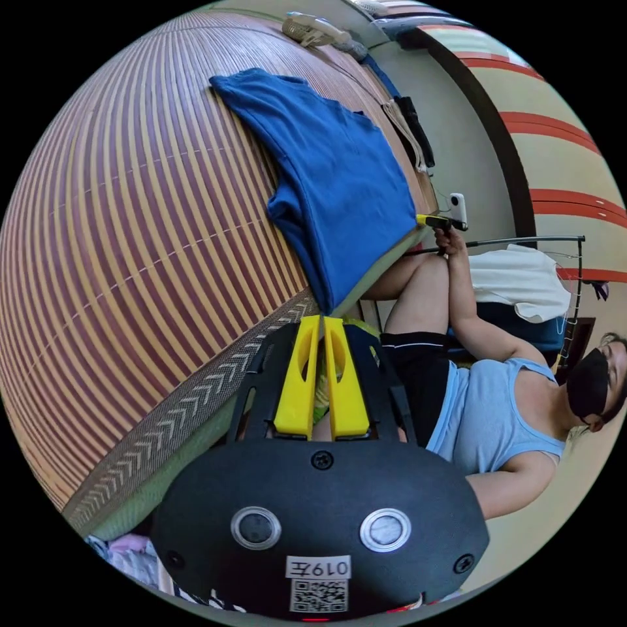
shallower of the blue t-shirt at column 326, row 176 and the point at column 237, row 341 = The point at column 237, row 341.
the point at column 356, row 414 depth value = 67 mm.
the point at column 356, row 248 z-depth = 289 mm.
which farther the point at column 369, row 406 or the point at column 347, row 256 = The point at column 347, row 256.
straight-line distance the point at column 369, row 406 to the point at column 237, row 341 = 146 mm.
